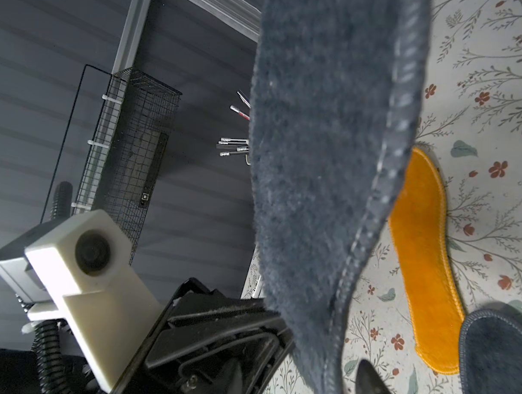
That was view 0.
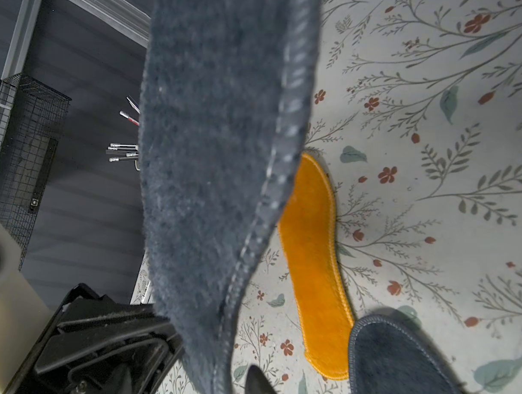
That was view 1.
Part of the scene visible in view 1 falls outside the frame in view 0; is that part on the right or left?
Right.
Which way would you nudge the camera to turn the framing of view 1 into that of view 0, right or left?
Left.
